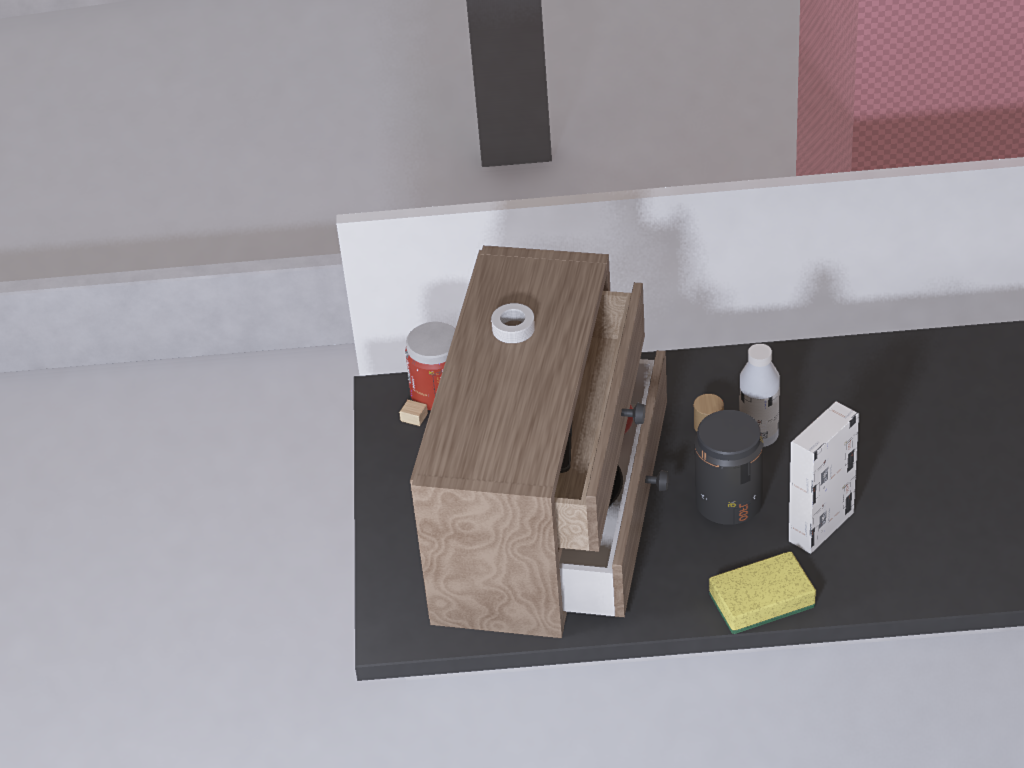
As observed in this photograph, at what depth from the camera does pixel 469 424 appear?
2.82m

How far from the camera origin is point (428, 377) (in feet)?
10.35

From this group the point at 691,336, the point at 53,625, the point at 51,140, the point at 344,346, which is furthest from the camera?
the point at 51,140

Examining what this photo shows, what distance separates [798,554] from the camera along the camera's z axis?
2.97 metres

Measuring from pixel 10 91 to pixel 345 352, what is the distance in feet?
4.08

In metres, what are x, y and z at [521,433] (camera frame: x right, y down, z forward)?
(0.011, 0.059, 2.805)

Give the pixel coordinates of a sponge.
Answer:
(762, 592)

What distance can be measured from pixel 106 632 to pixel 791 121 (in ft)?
6.28

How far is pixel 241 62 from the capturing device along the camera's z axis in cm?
537.7

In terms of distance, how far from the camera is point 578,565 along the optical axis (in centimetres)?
285.3

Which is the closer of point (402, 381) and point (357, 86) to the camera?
point (402, 381)

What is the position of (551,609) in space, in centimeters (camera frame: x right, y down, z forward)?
(4.8, 27.6, 286.4)

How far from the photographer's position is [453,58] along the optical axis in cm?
533.4

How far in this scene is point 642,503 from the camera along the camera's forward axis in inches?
117.30

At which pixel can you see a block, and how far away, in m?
(413,412), 3.178 m

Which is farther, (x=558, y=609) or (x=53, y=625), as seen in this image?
(x=53, y=625)

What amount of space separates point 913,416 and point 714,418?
327 mm

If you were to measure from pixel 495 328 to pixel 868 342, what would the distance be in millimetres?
611

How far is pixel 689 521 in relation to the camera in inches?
119.12
